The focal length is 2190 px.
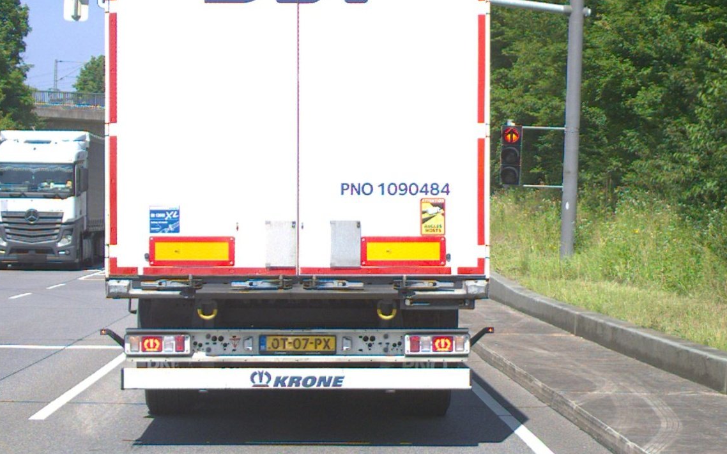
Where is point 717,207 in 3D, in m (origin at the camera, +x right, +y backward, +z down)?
(6.04, -37.34, -0.32)

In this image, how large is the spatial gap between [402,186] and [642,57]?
31840 mm

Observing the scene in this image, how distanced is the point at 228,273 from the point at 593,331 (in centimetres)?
1494

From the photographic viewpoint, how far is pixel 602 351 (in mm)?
25495

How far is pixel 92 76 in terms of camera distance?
14.2 m

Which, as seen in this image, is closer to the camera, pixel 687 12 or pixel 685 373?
pixel 685 373

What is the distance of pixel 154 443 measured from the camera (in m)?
15.3

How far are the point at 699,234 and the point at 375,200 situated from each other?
20082 mm

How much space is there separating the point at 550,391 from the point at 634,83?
2592 cm

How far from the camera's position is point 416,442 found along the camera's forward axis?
15.8 meters

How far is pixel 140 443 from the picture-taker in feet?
50.3

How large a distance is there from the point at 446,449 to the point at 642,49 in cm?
3157

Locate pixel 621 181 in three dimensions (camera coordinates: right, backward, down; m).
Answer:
(5.44, -46.28, -0.96)

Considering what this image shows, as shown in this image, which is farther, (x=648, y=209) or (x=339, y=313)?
(x=648, y=209)

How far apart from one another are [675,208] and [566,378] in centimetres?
2003

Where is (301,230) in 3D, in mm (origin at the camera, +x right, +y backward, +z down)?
(-415, -14741, 22)

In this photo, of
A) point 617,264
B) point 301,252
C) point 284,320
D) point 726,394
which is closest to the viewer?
point 301,252

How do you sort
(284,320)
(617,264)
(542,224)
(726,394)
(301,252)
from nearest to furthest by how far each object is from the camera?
(301,252), (284,320), (726,394), (617,264), (542,224)

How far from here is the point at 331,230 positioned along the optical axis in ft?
48.3

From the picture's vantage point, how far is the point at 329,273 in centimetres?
1481

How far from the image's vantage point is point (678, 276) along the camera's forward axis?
109ft

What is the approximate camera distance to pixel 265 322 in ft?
53.6

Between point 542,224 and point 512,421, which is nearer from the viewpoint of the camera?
point 512,421
